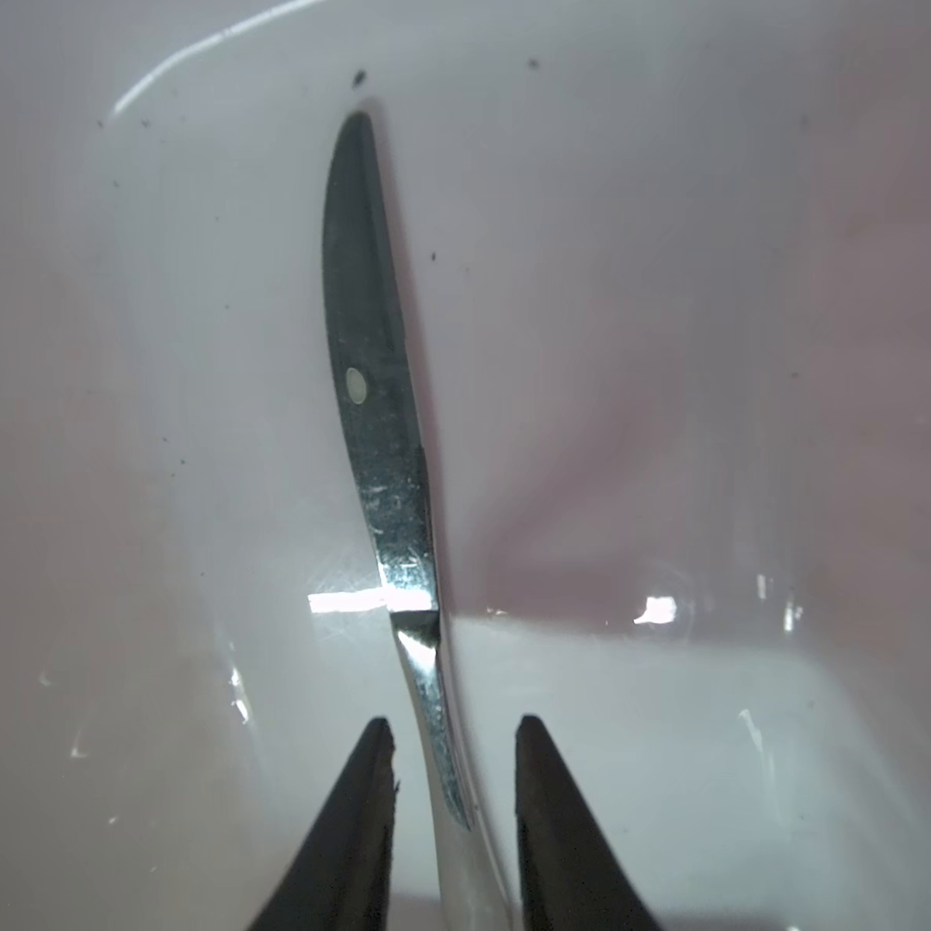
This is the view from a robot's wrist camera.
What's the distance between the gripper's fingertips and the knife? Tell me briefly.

Close to 8.0 centimeters.

